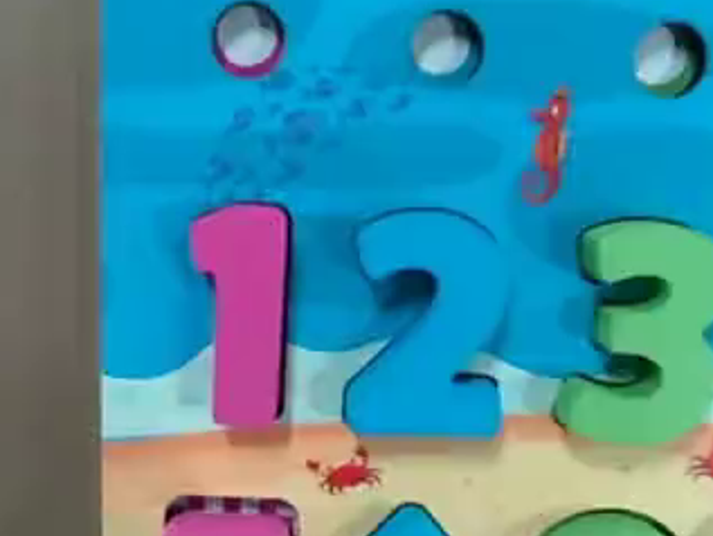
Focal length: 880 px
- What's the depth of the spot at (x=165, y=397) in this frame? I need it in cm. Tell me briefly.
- From where the picture was taken, the spot at (x=165, y=397) is about 14.8 centimeters away.
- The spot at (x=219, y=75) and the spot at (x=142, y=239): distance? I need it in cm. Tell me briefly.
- From the spot at (x=219, y=75) to the spot at (x=142, y=239) it is 3.0 centimeters.
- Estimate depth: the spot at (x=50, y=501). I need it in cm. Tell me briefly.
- The spot at (x=50, y=501) has a depth from the camera of 15.6 centimeters.
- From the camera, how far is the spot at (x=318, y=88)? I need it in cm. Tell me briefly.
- The spot at (x=318, y=88) is at a depth of 14.5 centimeters.
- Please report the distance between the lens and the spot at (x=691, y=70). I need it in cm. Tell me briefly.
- The spot at (x=691, y=70) sits 15.2 centimeters from the camera.
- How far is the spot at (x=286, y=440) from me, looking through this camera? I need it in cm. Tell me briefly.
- The camera is separated from the spot at (x=286, y=440) by 15.1 centimeters.
